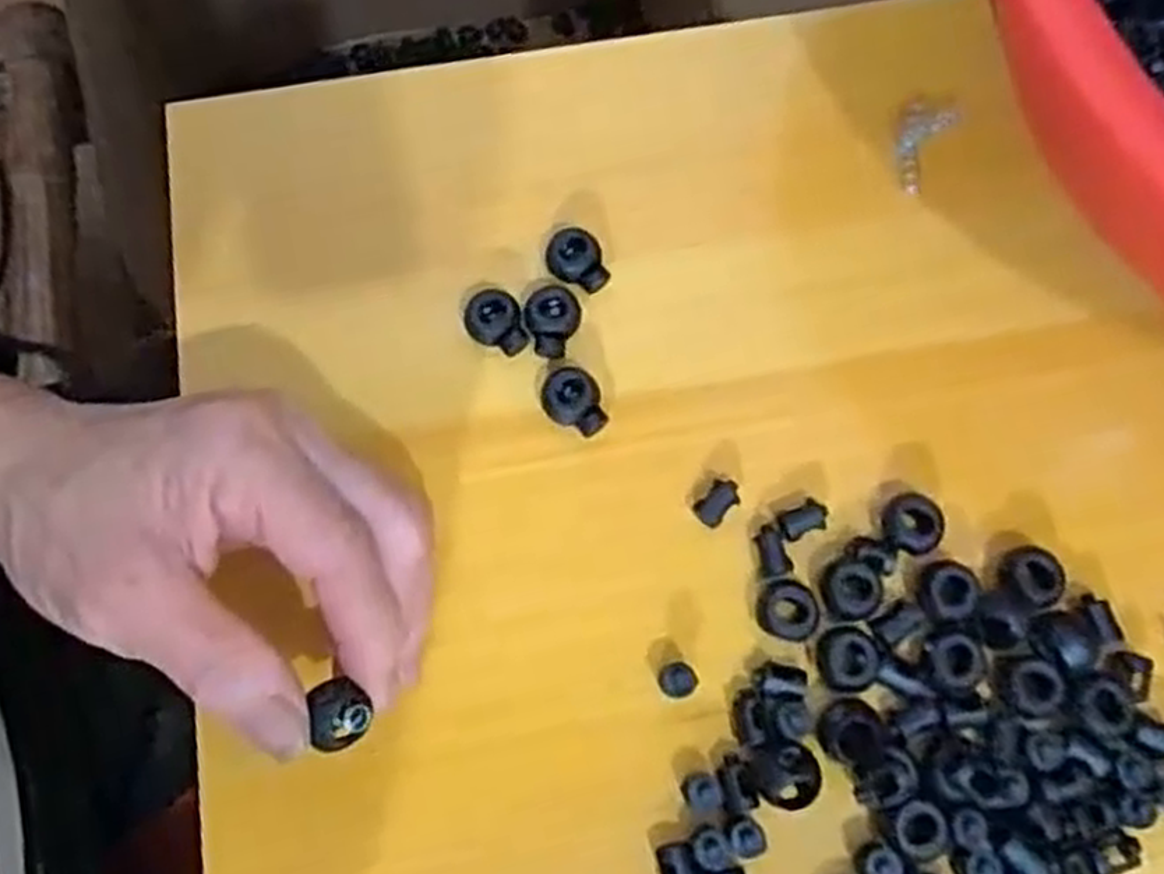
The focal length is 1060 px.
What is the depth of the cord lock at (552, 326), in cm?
33.5
